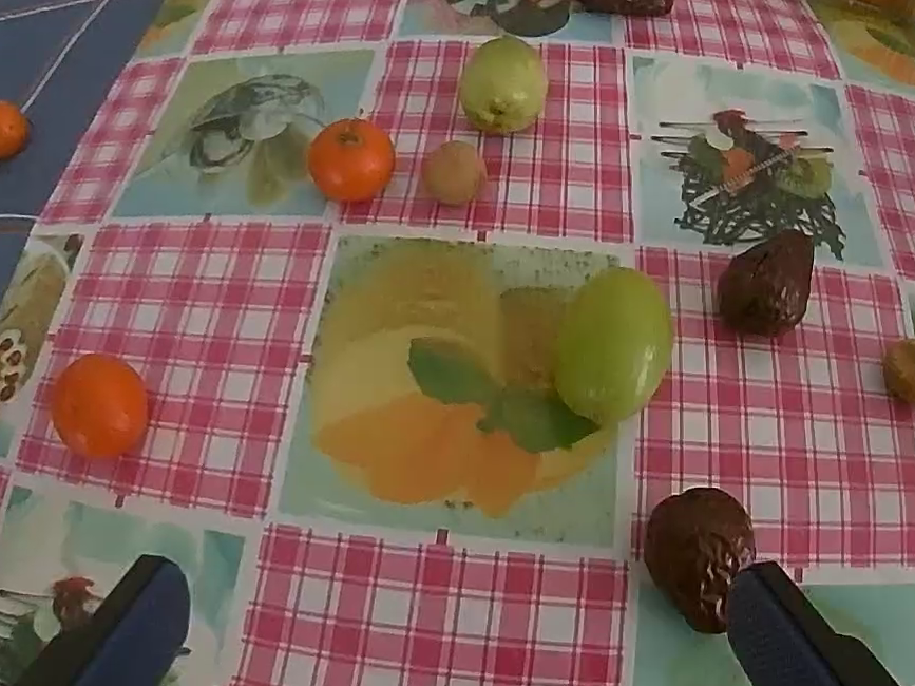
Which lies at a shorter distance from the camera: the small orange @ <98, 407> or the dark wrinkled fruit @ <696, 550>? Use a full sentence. Of the small orange @ <98, 407> and the dark wrinkled fruit @ <696, 550>, nearest the camera position is the dark wrinkled fruit.
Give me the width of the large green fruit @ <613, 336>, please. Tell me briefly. The width of the large green fruit @ <613, 336> is 37 mm.
